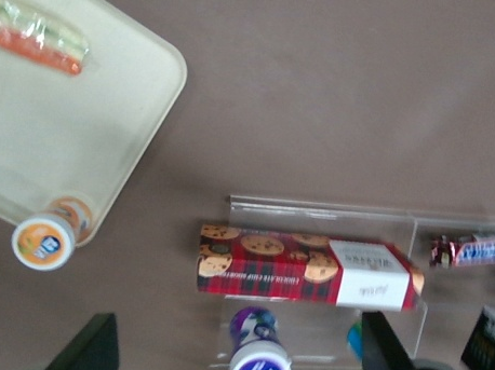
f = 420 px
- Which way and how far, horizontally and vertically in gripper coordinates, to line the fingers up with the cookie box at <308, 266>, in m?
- The alignment correction needed for the cookie box at <308, 266> in gripper coordinates is 0.048 m right and 0.075 m down.
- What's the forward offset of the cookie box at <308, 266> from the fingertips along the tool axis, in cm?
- The approach-axis offset between the TCP and the cookie box at <308, 266> is 25.7 cm.
